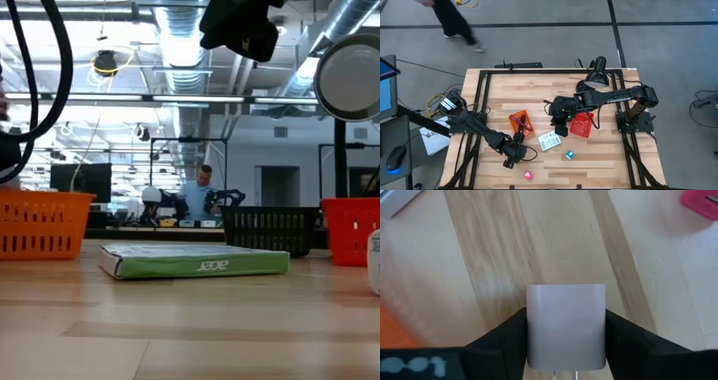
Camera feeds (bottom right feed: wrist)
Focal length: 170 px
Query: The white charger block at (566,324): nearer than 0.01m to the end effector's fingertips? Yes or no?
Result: no
